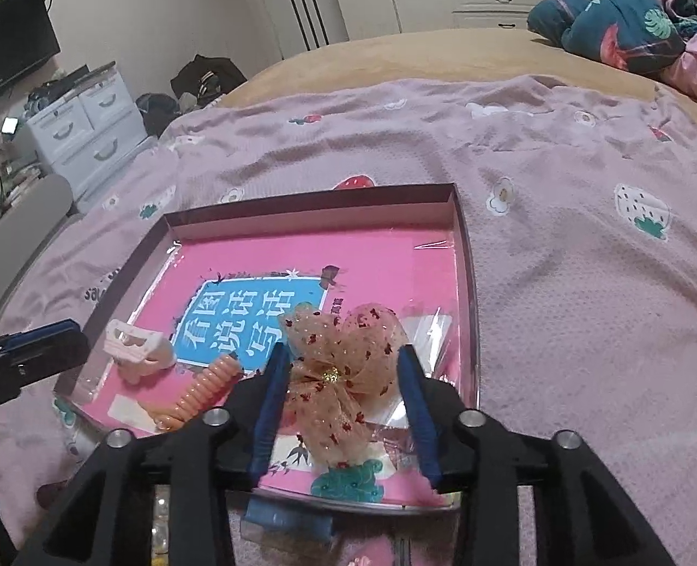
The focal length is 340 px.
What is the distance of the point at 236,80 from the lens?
6.057 feet

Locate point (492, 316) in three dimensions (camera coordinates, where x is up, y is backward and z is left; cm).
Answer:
(-2.2, -19.9, -9.2)

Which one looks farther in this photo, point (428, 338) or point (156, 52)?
point (156, 52)

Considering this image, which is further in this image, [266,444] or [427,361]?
[427,361]

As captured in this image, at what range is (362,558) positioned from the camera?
0.105 m

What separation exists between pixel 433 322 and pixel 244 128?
19.83 inches

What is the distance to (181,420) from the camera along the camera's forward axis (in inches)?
7.22

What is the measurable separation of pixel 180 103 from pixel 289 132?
1667 mm

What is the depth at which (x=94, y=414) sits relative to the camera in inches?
8.08

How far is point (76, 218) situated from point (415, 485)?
1396mm

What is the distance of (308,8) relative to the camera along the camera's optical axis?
228.9 centimetres

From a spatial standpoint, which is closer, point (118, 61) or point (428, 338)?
point (428, 338)

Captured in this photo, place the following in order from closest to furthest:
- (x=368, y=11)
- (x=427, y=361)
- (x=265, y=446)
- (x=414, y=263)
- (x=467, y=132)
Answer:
(x=265, y=446) < (x=427, y=361) < (x=414, y=263) < (x=467, y=132) < (x=368, y=11)

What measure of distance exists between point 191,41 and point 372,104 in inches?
90.94

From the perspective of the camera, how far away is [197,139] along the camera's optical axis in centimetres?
56.9

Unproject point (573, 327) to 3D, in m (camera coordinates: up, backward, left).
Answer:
(-0.029, -0.173, -0.140)

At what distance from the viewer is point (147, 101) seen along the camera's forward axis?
1.317m

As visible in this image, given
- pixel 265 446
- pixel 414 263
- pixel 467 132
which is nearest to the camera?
pixel 265 446

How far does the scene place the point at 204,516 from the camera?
0.047 m

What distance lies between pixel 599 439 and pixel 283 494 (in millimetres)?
163

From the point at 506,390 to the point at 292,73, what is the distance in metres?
1.105

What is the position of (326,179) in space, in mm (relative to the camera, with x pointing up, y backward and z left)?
(110, -344, 23)
